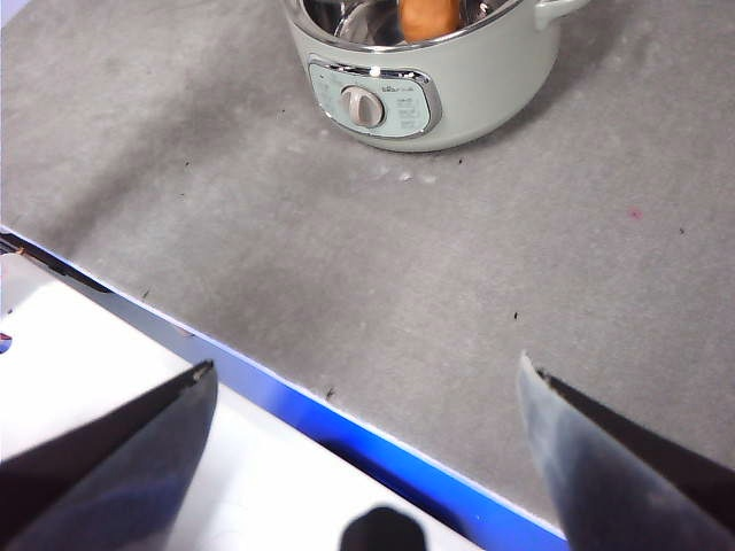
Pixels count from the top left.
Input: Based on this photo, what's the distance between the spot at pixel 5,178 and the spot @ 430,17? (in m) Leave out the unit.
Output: 0.532
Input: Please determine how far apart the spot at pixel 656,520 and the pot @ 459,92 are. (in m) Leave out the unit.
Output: 0.386
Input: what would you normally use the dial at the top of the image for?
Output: adjusting the cooking setting
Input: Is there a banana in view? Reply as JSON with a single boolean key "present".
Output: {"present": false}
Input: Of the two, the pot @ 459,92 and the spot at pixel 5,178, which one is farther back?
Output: spot at pixel 5,178
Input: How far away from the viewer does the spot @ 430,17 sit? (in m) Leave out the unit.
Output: 0.468
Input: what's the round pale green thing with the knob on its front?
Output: It's an electric cooking pot.
